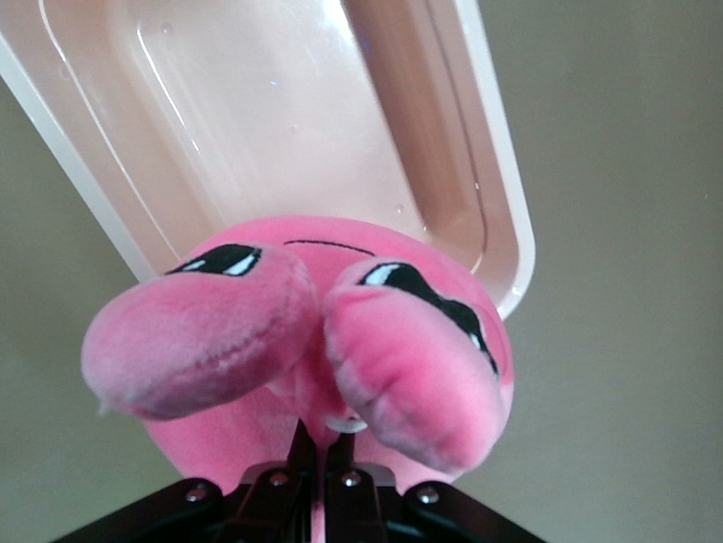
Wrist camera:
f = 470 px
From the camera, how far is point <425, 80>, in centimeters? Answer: approx. 37.0 cm
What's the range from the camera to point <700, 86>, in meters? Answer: approx. 0.436 m
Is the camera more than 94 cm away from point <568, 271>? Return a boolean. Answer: false
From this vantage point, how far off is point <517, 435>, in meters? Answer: approx. 0.571 m
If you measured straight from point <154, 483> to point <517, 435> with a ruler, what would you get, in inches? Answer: approx. 16.8 in
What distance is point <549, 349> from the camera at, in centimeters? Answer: approx. 52.7 cm
